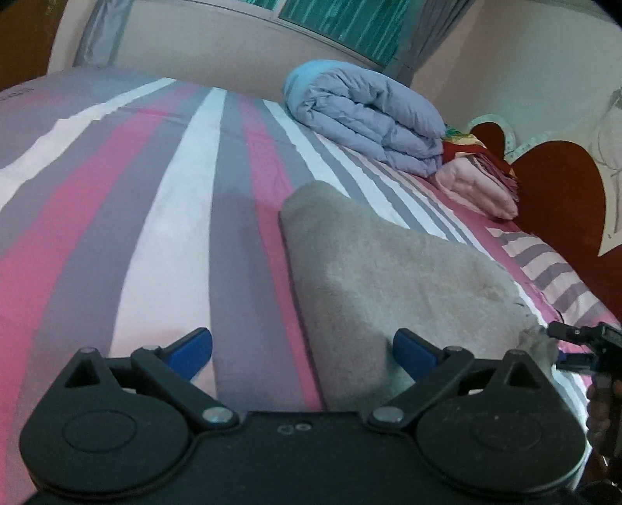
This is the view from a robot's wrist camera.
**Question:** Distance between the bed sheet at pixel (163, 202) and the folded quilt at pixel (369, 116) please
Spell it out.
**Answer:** seven hundred thirty-eight millimetres

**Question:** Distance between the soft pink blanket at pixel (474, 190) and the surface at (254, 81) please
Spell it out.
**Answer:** one thousand two hundred sixteen millimetres

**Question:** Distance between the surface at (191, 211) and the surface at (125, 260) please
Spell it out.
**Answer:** eighty-four millimetres

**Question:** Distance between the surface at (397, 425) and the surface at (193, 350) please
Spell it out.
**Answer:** ninety-one millimetres

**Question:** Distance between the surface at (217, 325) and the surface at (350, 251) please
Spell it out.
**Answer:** ninety-nine millimetres

